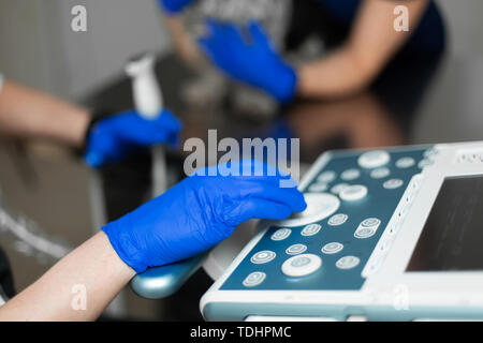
[request] how far away is the ultrasound control panel at (334, 224) from the blue nitrile glove at (199, 215)
[1] 5 in [2] 3 in
[reply] 1
[request] Camera distance of the blue nitrile glove at (199, 215)?
[1] 14 in [2] 64 in [3] 7 in [4] 30 in
[reply] 4
[request] By what amount is pixel (410, 123) deeper than the ultrasound control panel at (334, 224)?
[1] 14 in [2] 7 in [3] 9 in
[reply] 1
